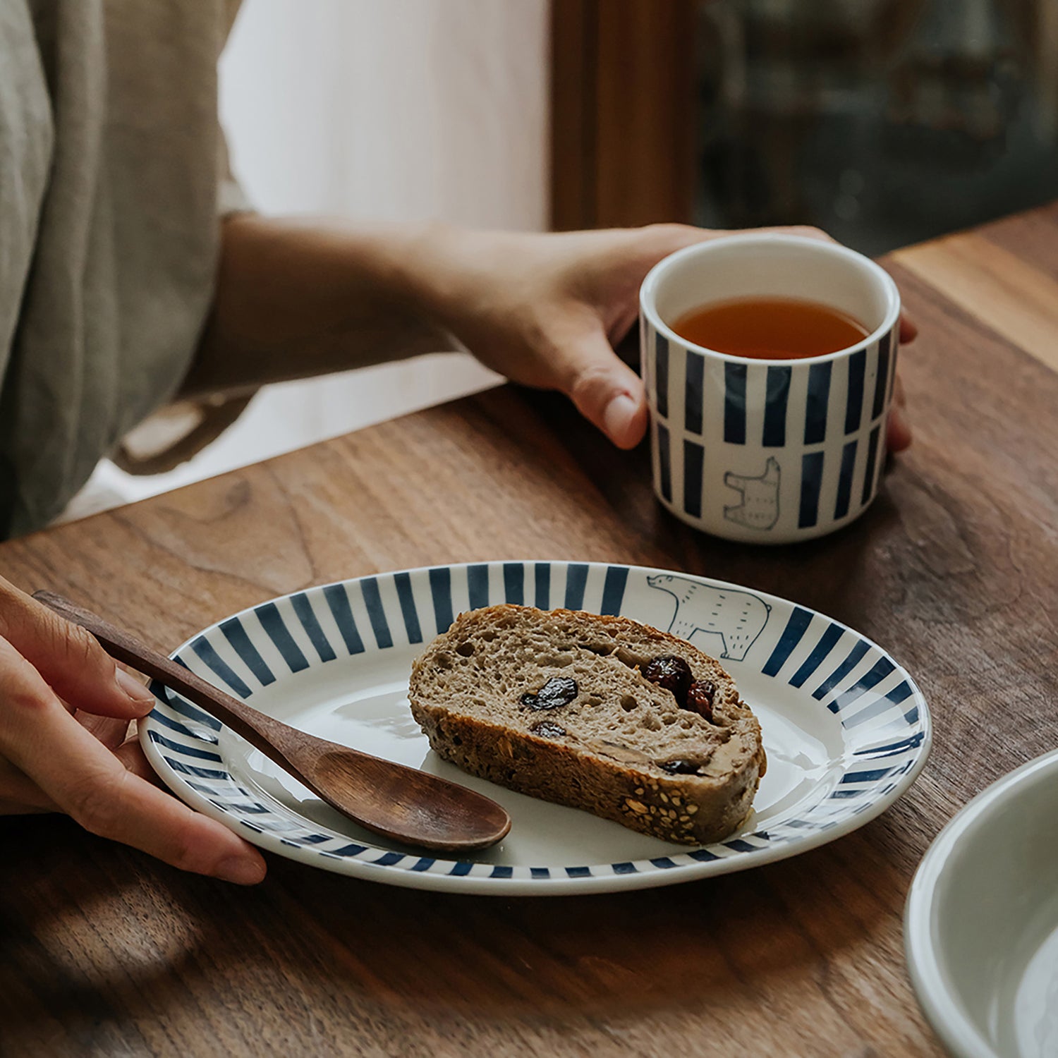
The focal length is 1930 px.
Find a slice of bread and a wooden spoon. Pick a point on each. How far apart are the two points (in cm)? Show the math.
Slice of bread: at (592, 719), depth: about 59.2 cm
Wooden spoon: at (321, 761), depth: about 58.2 cm
Offset across the image: about 8.3 cm
Depth offset = 59.2 - 58.2 = 1.0 cm
Total distance = sqrt(offset across the image^2 + depth offset^2) = sqrt(8.3^2 + 1.0^2) = 8.4 cm
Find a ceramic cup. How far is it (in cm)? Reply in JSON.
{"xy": [767, 406], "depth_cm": 65.5}
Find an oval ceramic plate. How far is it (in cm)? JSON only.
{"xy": [547, 848], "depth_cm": 56.3}
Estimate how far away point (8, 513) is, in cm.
85.7
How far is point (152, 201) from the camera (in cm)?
87.4
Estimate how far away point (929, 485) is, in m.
0.721
